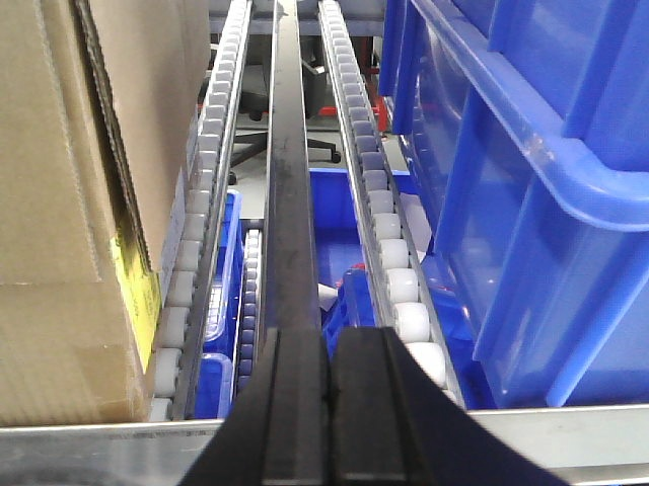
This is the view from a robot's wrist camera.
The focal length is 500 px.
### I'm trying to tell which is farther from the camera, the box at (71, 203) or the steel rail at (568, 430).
The steel rail

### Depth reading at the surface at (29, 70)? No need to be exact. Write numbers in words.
Sixteen centimetres

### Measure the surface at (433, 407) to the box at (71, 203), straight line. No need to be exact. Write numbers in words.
Sixteen centimetres

